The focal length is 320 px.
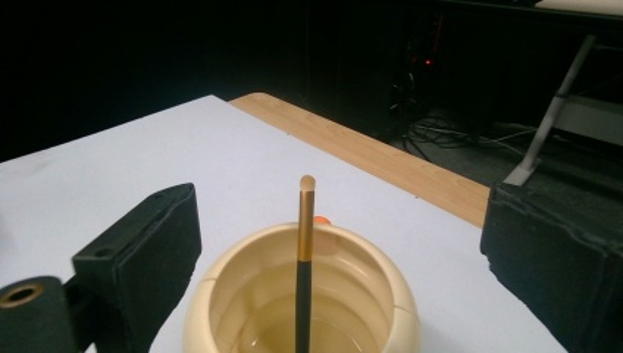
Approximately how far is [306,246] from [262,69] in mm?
1275

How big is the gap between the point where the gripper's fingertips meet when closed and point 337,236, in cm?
6.3

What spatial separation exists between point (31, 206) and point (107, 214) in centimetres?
8.2

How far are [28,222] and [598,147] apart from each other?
2.23 m

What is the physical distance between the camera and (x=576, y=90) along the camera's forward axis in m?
1.32

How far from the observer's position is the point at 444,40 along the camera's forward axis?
1.82 meters

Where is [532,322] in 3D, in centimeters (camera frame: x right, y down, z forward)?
(16.2, 10.7, 23.2)

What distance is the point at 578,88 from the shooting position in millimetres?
1319

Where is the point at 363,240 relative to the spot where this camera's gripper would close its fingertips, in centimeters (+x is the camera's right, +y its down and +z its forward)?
(1.8, 2.6, 5.1)

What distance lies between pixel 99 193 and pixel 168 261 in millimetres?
328

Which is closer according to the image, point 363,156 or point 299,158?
point 299,158

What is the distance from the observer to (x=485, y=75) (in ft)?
4.97

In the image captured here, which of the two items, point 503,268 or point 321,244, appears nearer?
point 503,268

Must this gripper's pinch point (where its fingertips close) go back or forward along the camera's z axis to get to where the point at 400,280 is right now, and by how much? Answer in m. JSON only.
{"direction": "forward", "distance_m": 0.034}

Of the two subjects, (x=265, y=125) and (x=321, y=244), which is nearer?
(x=321, y=244)

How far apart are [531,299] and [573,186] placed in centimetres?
181.4

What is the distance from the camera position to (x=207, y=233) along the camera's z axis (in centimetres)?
29.8

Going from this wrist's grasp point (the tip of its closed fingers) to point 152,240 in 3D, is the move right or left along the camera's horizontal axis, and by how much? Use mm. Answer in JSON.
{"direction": "left", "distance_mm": 43}

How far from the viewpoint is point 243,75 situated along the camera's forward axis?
1.24 metres

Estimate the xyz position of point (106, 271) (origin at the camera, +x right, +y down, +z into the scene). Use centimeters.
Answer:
(-3.7, 1.7, 5.8)

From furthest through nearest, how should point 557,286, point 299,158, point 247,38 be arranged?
1. point 247,38
2. point 299,158
3. point 557,286

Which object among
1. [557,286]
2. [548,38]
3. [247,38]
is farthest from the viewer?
[548,38]

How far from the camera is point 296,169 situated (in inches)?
14.92

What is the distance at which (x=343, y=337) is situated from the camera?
219 mm

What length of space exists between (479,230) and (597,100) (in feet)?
4.74

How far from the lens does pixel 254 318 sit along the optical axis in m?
0.20

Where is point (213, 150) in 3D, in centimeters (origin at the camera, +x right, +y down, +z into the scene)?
(-12.4, -3.3, 40.8)
